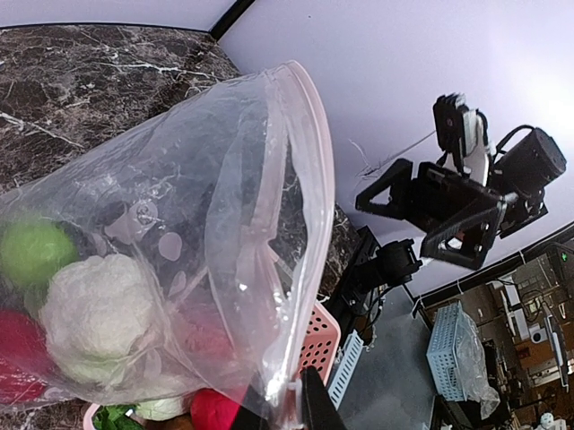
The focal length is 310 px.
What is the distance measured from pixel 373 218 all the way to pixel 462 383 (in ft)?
1.765

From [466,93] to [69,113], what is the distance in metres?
0.784

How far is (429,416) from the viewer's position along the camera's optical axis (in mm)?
632

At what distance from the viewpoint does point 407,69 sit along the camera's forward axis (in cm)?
63.6

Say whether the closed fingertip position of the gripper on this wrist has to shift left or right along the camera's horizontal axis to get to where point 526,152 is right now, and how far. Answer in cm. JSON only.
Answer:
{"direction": "right", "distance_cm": 24.7}

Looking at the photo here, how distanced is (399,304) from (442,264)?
0.169 metres

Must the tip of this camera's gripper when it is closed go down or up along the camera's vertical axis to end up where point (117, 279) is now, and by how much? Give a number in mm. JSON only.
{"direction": "up", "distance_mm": 24}

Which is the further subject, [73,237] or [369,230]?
[369,230]

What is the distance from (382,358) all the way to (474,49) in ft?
2.418

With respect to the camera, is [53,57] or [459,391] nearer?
[53,57]

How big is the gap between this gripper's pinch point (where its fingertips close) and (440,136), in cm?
25.1

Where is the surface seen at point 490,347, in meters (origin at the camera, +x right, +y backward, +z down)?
(2.478, -2.797, 1.542)

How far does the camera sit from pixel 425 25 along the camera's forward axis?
0.573 metres

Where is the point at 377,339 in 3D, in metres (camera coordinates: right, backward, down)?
(0.217, -0.621, 0.275)

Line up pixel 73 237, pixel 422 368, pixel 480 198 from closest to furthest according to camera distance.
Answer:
pixel 73 237
pixel 480 198
pixel 422 368

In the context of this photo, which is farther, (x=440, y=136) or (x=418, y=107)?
(x=418, y=107)

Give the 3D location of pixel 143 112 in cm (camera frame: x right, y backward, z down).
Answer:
(-22.0, -44.8, -16.8)

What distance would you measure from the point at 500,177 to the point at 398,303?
0.578 metres

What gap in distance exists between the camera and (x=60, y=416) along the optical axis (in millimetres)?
193

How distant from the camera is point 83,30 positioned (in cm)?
41.6

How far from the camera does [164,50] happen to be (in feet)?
1.843

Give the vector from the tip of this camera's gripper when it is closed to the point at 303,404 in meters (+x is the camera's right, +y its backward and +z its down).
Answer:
(0.004, 0.020, -0.003)

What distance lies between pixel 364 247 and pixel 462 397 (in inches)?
20.84

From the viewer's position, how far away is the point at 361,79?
0.696 m

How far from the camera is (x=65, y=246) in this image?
0.138m

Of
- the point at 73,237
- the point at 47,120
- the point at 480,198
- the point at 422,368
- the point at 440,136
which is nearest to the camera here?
the point at 73,237

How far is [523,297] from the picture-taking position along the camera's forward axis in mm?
649
